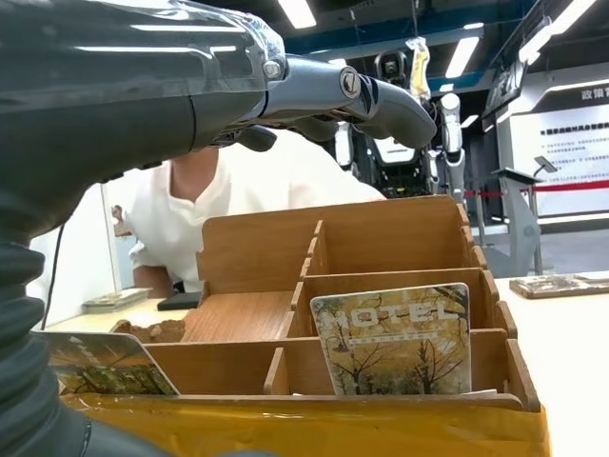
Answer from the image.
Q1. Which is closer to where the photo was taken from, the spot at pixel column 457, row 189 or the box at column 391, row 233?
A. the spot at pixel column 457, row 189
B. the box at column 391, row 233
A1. B. the box at column 391, row 233

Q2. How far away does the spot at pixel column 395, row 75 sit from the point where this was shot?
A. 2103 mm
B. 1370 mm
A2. A. 2103 mm

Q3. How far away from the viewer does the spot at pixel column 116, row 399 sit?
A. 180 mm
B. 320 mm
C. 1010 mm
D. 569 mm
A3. A. 180 mm

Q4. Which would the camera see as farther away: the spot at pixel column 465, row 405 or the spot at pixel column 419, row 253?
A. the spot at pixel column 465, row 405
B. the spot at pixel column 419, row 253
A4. B. the spot at pixel column 419, row 253

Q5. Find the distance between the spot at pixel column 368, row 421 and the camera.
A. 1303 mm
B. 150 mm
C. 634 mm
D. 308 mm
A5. B. 150 mm

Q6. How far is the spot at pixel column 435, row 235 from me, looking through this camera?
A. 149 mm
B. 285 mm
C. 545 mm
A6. B. 285 mm

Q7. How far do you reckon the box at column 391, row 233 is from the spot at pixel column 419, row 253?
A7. 24 mm

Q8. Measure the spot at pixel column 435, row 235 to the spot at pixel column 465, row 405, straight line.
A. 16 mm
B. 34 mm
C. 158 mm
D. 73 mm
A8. C. 158 mm

